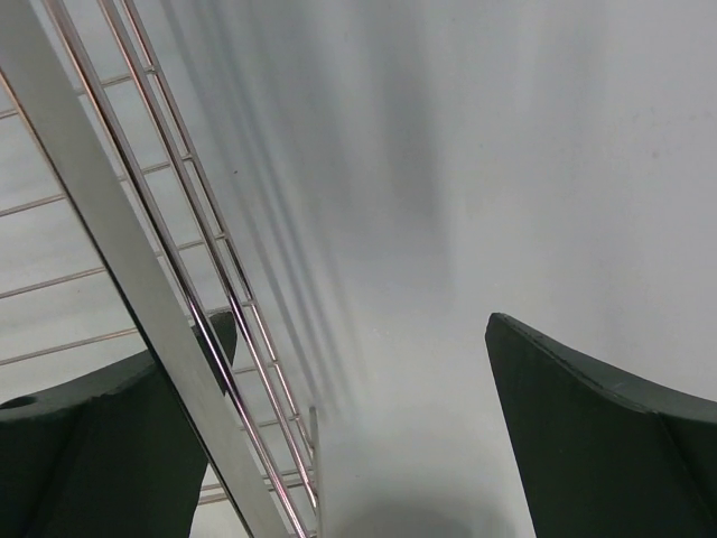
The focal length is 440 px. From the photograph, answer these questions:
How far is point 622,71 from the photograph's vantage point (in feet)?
0.537

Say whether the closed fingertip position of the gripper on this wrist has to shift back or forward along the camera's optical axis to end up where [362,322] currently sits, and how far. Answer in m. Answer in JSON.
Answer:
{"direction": "forward", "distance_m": 0.057}

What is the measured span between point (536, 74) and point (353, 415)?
0.582 feet

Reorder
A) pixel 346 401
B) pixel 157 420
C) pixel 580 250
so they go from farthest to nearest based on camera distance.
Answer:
pixel 346 401 → pixel 580 250 → pixel 157 420

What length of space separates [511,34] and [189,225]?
0.487 ft

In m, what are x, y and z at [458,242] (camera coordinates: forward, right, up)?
(0.191, 0.043, 0.010)

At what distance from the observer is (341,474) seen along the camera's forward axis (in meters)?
0.245

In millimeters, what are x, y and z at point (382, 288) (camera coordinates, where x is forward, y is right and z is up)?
(200, 10, -11)

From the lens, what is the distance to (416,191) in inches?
7.17

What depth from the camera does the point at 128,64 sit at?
0.159 meters

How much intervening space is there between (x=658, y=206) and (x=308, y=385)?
0.178 meters

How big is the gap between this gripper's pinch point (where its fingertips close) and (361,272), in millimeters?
49

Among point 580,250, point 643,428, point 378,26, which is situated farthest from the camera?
point 580,250

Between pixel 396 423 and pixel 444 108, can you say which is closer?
pixel 444 108

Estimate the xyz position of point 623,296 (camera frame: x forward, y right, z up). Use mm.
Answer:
(199, 121, -15)

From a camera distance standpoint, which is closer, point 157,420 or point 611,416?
point 611,416

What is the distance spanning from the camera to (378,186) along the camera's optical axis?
182 millimetres

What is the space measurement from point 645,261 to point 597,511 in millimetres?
147

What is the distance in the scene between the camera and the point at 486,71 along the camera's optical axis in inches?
6.47

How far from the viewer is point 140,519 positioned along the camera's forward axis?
8.9cm

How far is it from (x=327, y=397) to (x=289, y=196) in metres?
0.105

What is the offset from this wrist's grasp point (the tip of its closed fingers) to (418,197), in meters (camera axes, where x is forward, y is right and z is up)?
(0.034, 0.025, 0.045)

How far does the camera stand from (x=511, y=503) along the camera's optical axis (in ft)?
0.830

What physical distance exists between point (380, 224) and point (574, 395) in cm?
11.4

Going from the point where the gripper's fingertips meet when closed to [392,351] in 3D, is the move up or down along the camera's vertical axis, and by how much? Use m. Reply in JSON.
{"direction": "down", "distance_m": 0.025}

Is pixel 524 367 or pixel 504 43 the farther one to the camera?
pixel 504 43

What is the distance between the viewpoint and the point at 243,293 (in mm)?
200
